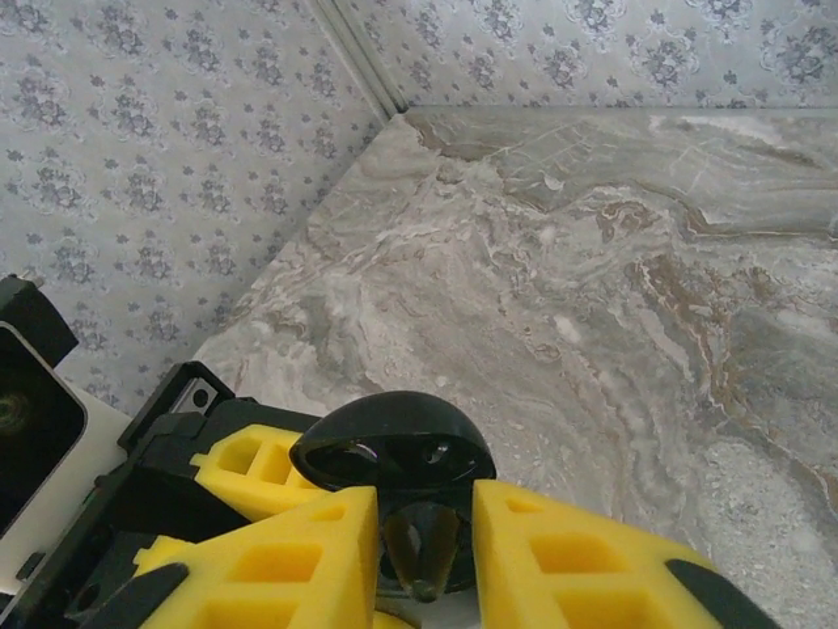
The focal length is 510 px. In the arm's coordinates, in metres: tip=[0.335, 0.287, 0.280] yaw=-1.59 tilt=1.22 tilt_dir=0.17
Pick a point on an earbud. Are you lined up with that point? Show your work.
Earbud: at (422, 551)
Where the gripper would land, going straight down: (438, 517)
Error right in the image: about -0.004 m
Error up in the image: about -0.005 m
Image right, in the arm's axes = (cos(yaw), sin(yaw)) = (cos(-1.59), sin(-1.59)) = (-0.019, -1.000)
Image up, in the arm's axes = (-sin(yaw), cos(yaw)) = (1.000, -0.019)
Move = error right * image right + error up * image up = -0.004 * (-0.019, -1.000) + (-0.005) * (1.000, -0.019) = (-0.005, 0.004) m
Target = tip + move = (0.335, 0.287) + (-0.005, 0.004) = (0.330, 0.291) m
Distance to move = sqrt((-0.005)^2 + 0.004^2) = 0.006 m
Lined up (within 0.02 m)? 0.006 < 0.02, so yes
